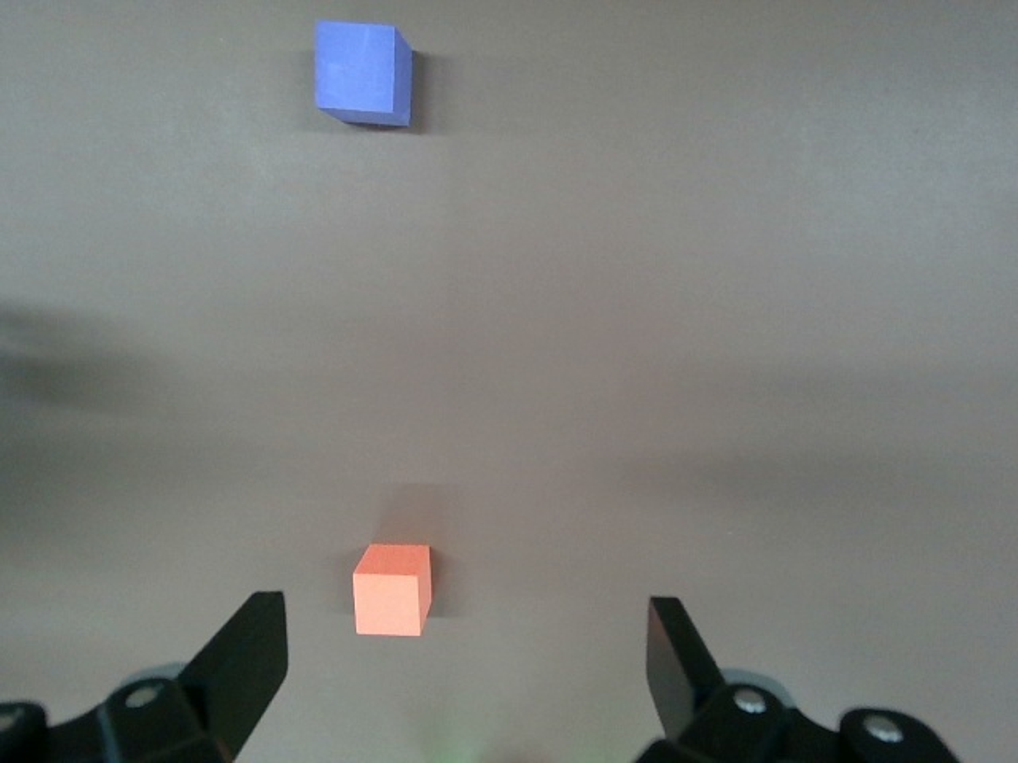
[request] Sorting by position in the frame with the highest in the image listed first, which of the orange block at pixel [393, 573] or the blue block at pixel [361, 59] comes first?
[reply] The blue block
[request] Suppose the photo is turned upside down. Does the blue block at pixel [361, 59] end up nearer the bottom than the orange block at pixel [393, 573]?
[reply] Yes
